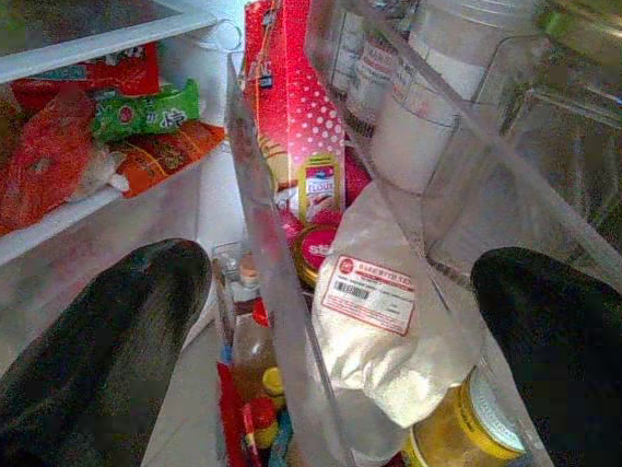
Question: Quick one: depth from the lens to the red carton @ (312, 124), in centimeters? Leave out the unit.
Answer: 35.9

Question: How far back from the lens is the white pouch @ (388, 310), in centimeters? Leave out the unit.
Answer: 27.4

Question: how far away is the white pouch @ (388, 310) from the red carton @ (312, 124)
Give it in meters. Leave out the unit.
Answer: 0.167

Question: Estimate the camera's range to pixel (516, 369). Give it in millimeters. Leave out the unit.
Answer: 91

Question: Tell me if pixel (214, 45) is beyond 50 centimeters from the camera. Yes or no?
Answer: Yes.

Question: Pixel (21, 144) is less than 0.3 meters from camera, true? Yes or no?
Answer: No.

